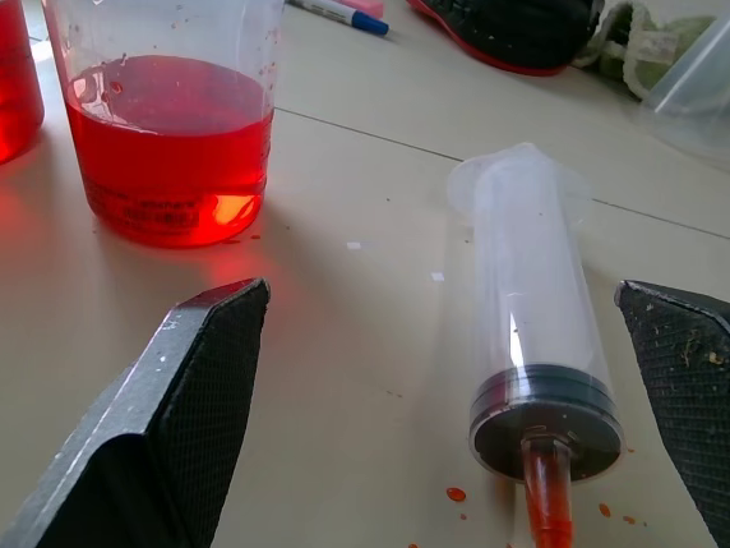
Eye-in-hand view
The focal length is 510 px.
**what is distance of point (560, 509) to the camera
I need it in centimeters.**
11.3 cm

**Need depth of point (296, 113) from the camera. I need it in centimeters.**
27.6 cm

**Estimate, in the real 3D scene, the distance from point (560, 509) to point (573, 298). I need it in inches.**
2.4 in

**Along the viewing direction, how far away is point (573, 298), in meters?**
0.151 m

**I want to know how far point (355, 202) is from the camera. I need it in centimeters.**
22.0 cm

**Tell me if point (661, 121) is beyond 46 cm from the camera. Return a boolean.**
false

